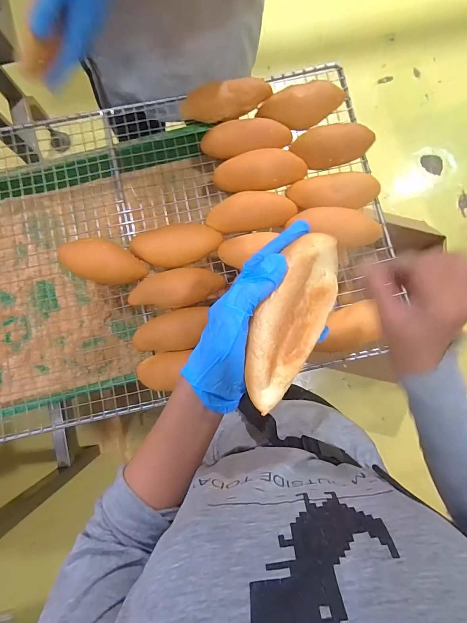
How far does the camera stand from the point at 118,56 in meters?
0.563

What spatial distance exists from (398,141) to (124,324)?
1.622 m

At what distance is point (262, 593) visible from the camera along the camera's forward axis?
0.174m

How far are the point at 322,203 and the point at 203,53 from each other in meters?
0.346

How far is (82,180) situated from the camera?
56.4 cm

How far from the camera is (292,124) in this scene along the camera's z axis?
0.554 m

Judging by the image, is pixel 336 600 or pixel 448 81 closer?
pixel 336 600

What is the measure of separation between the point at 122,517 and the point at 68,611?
6.8cm

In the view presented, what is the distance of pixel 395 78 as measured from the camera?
1487 mm

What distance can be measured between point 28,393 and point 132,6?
66.7 cm

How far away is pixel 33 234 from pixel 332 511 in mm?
665

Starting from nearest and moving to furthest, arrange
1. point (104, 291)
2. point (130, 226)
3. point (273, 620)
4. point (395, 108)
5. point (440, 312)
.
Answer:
point (273, 620) < point (440, 312) < point (130, 226) < point (104, 291) < point (395, 108)

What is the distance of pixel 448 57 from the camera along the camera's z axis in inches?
61.74

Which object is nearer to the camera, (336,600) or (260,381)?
(336,600)

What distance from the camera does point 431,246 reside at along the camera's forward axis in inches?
47.63

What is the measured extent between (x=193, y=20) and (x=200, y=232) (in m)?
0.353

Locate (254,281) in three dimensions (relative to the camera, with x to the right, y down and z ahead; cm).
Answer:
(1.6, -2.3, 24.2)

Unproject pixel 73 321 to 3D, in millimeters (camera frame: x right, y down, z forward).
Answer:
(-313, 19, 618)

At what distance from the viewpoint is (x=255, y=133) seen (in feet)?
1.800

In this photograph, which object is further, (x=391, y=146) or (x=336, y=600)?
(x=391, y=146)

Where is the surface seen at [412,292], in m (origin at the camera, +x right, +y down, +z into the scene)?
(0.139, -0.015, 0.247)

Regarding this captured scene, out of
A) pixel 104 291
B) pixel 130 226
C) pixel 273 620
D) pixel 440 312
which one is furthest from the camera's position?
pixel 104 291

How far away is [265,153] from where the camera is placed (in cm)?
50.0
